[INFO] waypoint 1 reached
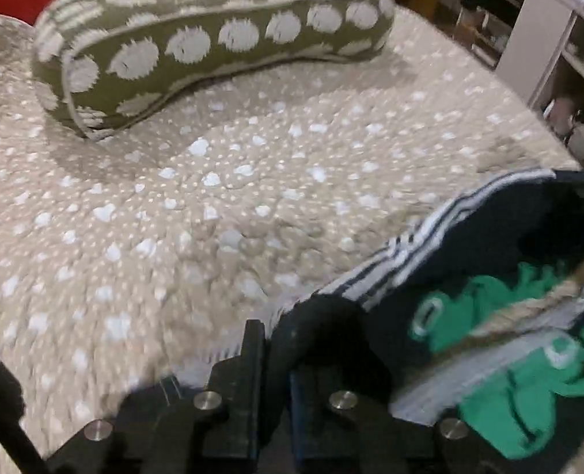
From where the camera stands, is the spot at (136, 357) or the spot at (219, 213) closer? The spot at (136, 357).
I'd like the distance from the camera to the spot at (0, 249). Approx. 21.1 centimetres.
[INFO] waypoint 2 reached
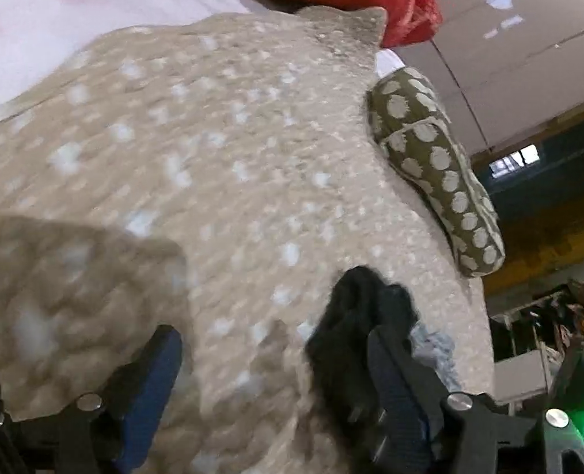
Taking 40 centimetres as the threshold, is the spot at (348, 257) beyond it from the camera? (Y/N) N.
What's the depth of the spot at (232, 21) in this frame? Approx. 25.1 centimetres.
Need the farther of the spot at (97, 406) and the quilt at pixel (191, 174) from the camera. The quilt at pixel (191, 174).
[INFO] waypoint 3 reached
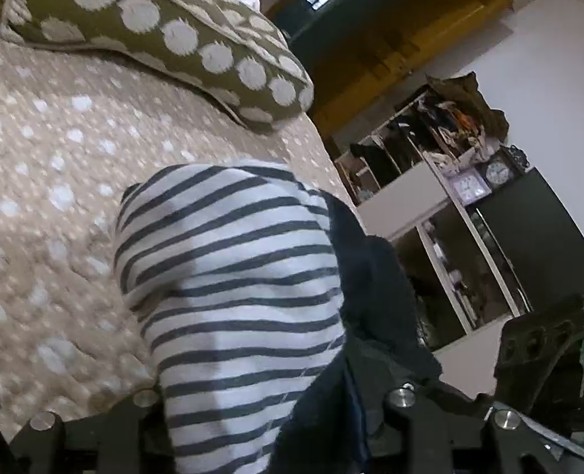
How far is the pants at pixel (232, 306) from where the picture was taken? Approx. 9.5 centimetres.
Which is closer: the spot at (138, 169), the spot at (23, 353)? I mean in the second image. The spot at (23, 353).
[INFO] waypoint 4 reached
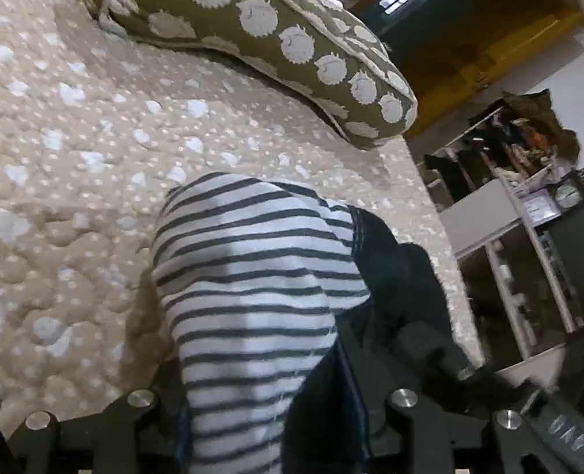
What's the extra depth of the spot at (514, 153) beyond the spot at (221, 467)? Approx. 170.1 centimetres.
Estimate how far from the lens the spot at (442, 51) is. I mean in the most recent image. Approx. 251.6 centimetres.
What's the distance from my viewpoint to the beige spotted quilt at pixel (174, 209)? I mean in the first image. Approx. 25.0 centimetres.
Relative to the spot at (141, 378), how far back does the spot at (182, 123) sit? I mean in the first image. Approx. 12.3 centimetres.
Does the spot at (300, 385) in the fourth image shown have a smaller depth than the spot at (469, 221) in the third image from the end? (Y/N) Y.
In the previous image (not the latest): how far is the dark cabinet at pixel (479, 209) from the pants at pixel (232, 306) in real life Approx. 202.9 centimetres.
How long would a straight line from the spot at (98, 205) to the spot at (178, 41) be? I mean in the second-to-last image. Approx. 18.5 centimetres.
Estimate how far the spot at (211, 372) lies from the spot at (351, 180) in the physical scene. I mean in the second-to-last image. Approx. 239.6 centimetres.
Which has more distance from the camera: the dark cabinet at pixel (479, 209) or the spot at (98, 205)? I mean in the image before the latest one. The dark cabinet at pixel (479, 209).
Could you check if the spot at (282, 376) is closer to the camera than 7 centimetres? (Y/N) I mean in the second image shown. N.
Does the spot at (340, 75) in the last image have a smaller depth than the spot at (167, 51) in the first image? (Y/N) N.
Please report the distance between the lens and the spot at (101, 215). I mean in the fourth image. Approx. 14.8 centimetres.
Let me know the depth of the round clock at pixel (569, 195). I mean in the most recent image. Approx. 154.6 centimetres.
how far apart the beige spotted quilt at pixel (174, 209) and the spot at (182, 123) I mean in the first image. Approx. 10.0 centimetres.
